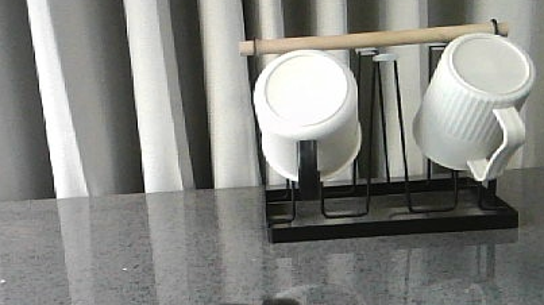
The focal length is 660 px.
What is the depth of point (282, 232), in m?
0.599
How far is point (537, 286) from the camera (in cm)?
48.2
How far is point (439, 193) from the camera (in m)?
0.689
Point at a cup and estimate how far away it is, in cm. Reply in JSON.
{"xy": [469, 128], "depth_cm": 55.1}
